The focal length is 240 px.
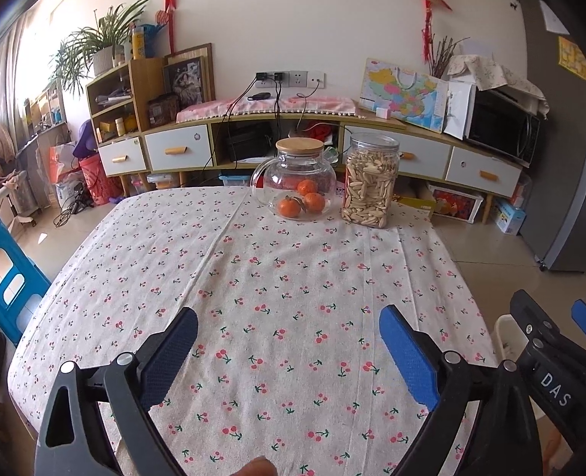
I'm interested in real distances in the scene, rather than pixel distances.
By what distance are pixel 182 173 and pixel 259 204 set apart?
80.5 cm

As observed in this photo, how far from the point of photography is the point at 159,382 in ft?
0.217

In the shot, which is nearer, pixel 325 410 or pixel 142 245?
pixel 325 410

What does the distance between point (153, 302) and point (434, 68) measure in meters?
1.339

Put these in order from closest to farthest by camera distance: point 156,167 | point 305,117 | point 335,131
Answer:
point 305,117
point 335,131
point 156,167

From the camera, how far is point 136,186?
1162 millimetres

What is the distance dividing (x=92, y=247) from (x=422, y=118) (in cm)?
127.5

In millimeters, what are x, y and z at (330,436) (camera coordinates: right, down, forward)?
(35, 180, 155)

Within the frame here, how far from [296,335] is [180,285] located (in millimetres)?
172

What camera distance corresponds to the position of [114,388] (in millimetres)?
46

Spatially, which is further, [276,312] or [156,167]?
[156,167]

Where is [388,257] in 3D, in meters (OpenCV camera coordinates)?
(0.146, 0.029, 0.340)

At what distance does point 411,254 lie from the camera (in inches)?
13.51

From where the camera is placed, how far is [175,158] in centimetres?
96.7

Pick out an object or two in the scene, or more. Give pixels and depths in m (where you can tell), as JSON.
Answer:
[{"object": "glass jug", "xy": [299, 184]}, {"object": "worktop", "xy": [255, 298], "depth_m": 0.287}, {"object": "seed jar", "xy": [370, 180], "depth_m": 0.360}]

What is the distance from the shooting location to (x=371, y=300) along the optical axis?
28.2 cm

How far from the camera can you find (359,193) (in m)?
0.377

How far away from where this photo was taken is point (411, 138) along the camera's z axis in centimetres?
79.7
